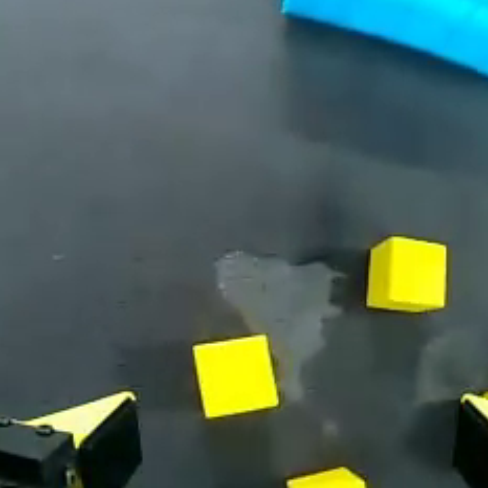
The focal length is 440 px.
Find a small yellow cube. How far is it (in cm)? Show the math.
Location: (237, 380)
Edges: (200, 382), (270, 370)
Size in pixels = √((270 − 200)² + (382 − 370)²) = 71 px
True size ≈ 2.9 cm
Depth = focal length × true size ÷ size in pixels = 440 × 2.9 ÷ 71 = 18.0 cm
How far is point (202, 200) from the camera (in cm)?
21.7
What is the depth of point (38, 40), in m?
0.219
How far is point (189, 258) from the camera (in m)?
0.208
